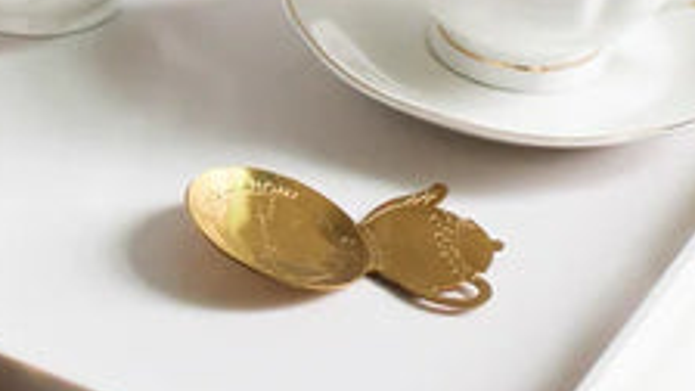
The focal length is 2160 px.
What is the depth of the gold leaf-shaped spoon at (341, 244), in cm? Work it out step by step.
Edge pixels: (186, 208), (502, 251)
Physical span across the view ≈ 10.4 cm
Span in pixels = sqrt((502 - 186)^2 + (251 - 208)^2) = 319 px
Distance from the camera = focal length * physical span / span in pixels = 2160 * 10.4 / 319 = 70.4 cm
